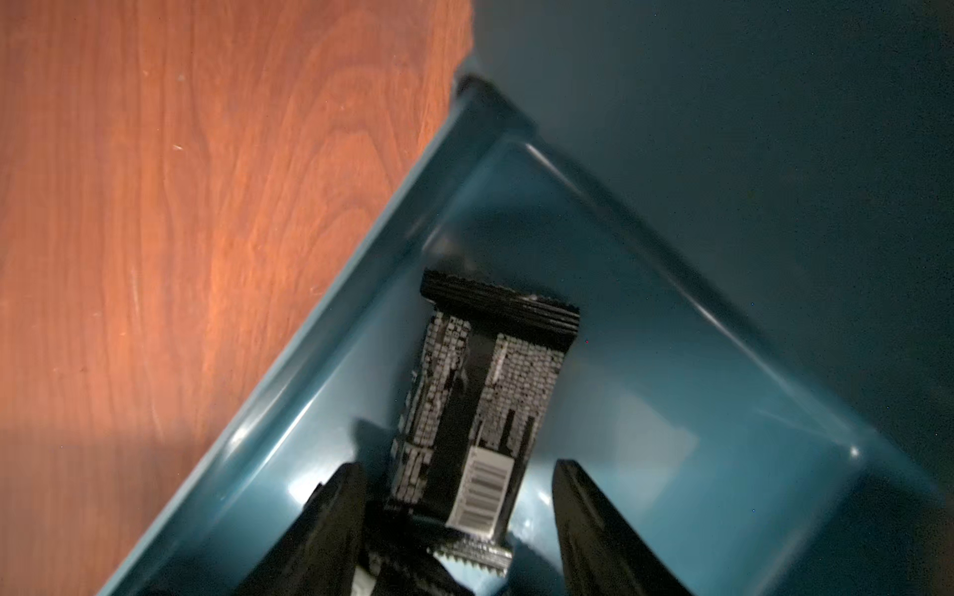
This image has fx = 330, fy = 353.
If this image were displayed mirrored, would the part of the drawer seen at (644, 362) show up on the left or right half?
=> Left
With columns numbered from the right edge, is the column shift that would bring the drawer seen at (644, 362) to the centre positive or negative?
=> Positive
